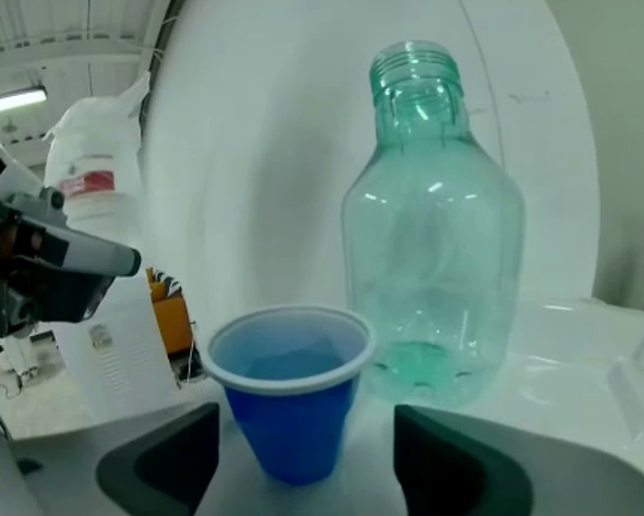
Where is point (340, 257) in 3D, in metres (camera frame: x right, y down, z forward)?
(0.031, -0.002, 0.370)

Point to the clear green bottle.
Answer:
(433, 243)

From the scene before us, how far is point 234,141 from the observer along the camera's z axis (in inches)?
23.10

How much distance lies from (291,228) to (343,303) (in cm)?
18.5

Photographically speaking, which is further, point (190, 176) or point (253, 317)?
point (190, 176)

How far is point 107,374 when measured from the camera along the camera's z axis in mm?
382

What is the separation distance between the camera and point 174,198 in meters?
1.184

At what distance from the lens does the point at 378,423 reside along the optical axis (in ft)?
0.372

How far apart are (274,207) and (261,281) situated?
0.649ft

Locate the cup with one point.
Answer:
[292, 384]

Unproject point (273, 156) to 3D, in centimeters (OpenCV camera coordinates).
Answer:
(-10.0, -21.9, 46.7)

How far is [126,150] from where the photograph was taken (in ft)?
1.577

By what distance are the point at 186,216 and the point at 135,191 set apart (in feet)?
1.785

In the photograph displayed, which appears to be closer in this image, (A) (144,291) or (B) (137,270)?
(B) (137,270)

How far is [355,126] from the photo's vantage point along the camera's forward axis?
32.0 cm

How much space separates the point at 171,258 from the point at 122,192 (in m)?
1.211

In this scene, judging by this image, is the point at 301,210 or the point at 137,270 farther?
the point at 301,210

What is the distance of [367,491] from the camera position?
2.62 inches

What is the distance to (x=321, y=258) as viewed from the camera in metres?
0.402
